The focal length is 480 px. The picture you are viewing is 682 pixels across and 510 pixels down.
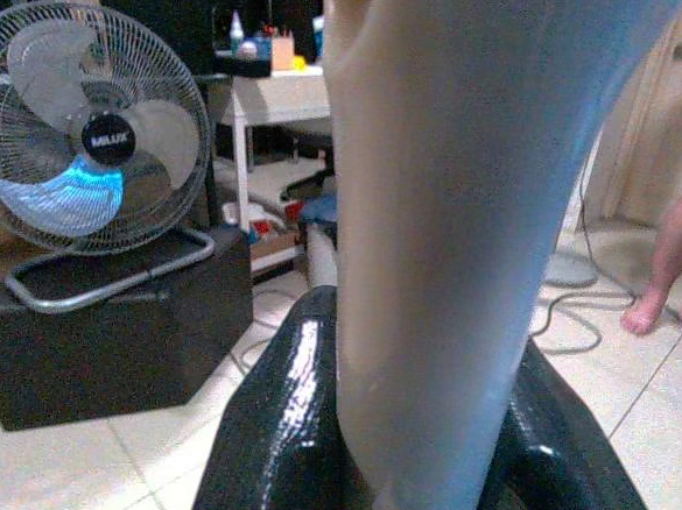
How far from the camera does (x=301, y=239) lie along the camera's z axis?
4.681 feet

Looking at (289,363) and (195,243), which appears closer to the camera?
(289,363)

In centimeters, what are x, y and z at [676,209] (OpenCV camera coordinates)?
(94.8, -13.0, 131.0)

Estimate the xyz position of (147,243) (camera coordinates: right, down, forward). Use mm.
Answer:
(-424, -24, 1054)

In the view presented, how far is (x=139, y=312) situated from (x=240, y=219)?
1.519 feet

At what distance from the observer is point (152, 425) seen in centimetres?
98.3

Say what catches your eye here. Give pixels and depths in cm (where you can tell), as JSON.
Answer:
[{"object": "black box", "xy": [107, 330]}, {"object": "desk fan", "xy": [90, 128], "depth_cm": 81.8}]

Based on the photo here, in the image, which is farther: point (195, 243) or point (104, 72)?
point (195, 243)

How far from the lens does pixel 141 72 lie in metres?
0.884

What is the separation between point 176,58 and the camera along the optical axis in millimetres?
922

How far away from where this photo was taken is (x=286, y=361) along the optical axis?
2.53 inches

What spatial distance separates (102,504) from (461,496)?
0.981 meters

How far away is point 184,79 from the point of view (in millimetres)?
936

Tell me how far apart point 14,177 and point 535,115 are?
95.4 centimetres

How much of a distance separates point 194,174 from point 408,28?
3.375 ft

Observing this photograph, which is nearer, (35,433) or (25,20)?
(25,20)

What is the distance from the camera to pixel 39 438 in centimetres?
94.7

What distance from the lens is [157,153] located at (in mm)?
935
